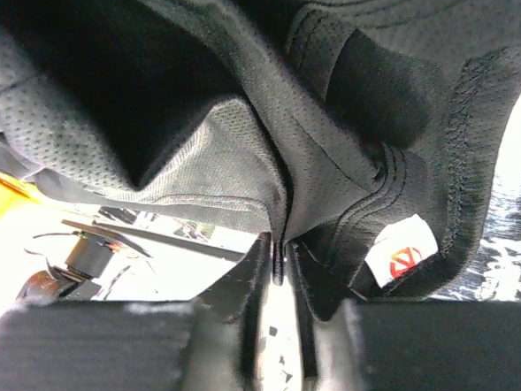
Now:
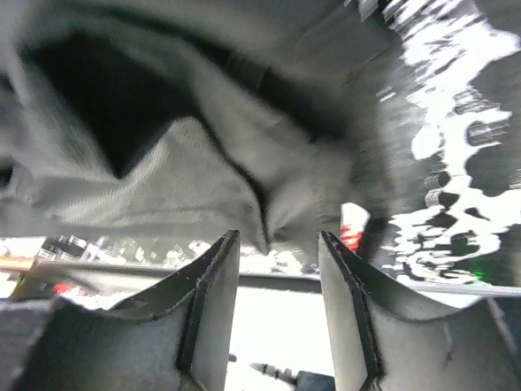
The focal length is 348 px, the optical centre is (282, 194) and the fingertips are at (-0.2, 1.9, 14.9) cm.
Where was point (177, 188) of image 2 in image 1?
[222, 176]
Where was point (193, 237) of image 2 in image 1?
[238, 227]
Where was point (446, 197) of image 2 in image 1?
out of view
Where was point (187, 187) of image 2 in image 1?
[233, 176]
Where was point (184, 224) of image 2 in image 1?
[230, 211]
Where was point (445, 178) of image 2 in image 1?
out of view
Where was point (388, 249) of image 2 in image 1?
[475, 273]
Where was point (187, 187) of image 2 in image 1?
[233, 175]
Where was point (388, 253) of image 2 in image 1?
[474, 276]
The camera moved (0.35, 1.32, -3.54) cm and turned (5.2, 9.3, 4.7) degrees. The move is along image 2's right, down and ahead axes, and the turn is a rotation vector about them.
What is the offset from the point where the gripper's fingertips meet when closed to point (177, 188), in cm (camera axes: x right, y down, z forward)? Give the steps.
In image 1: (222, 176)
Lens distortion: small
Without the rotation = (222, 176) rotated by (-5.2, -9.3, -4.7) degrees = (162, 215)
Shift in y = 215 - 188 = 27 px
Pixels from centre = 215 - 194 = 21 px
Depth = (focal length × move down - pixels from centre × move ahead) / shift = (348 × 1.32 - 21 × (-3.54)) / 27 = (459.36 - (-74.34)) / 27 = 533.7 / 27 = 19.8 cm
Right of the camera = (x - centre x) × depth / focal length = (177 - 282) × 19.8 / 348 = -6.0 cm
Down from the camera = (y - centre y) × depth / focal length = (188 - 194) × 19.8 / 348 = -0.3 cm
From the fingertips = (right, down, depth) - fingertips = (-6.0, -0.3, 19.8) - (-0.2, 1.9, 14.9) = (-5.8, -2.2, 4.9) cm
Would the fingertips close on that exact spot? no
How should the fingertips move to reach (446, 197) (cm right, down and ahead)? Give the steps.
In image 1: out of view, so can't triangulate
Depth ≈ 15.6 cm
Right of the camera = (x - centre x) × depth / focal length = (446 - 282) × 15.6 / 348 = 7.4 cm
Down from the camera = (y - centre y) × depth / focal length = (197 - 194) × 15.6 / 348 = 0.1 cm
From the fingertips = (right, down, depth) - fingertips = (7.4, 0.1, 15.6) - (-0.2, 1.9, 14.9) = (7.6, -1.8, 0.7) cm
Would the fingertips close on that exact spot? no
